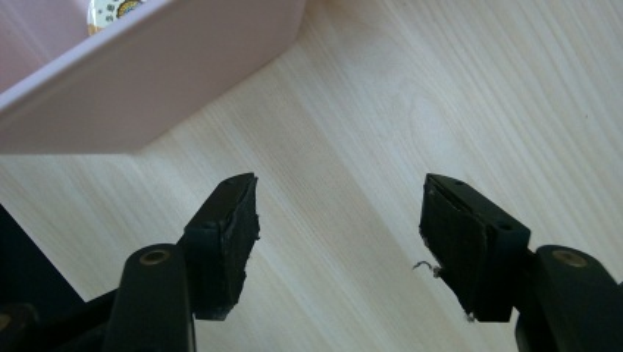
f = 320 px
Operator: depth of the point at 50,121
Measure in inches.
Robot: 3.9 in, roughly.
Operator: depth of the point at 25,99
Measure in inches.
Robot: 3.1 in, roughly.
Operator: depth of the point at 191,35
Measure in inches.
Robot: 4.2 in, roughly.
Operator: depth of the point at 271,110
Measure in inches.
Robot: 8.3 in, roughly.
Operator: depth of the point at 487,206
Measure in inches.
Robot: 3.1 in, roughly.
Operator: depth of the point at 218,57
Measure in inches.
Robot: 5.5 in, roughly.
